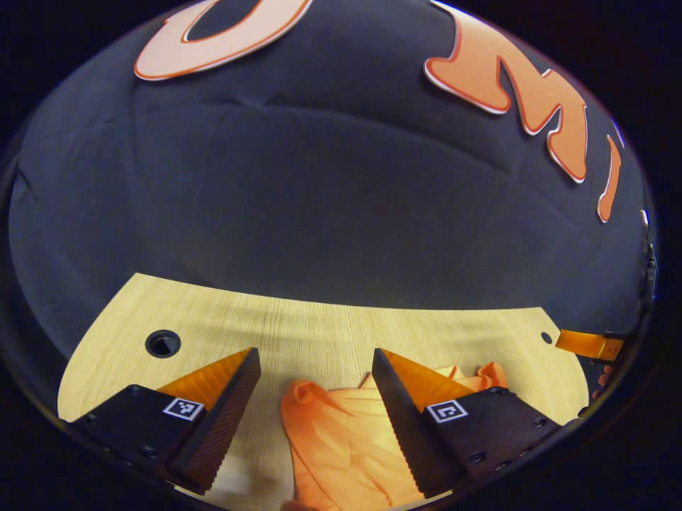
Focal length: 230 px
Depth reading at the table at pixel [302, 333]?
approx. 12.3 in
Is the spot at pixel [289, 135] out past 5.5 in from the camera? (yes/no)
yes
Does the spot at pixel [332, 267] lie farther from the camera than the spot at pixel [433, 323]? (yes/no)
no
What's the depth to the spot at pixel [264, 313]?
approx. 12.9 in
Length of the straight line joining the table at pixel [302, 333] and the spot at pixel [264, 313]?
approx. 2.8 in
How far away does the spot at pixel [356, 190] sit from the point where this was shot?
approx. 10.0 in
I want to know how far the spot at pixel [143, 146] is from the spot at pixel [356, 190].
approx. 11.3 in
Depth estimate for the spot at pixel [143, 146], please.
approx. 6.8 in
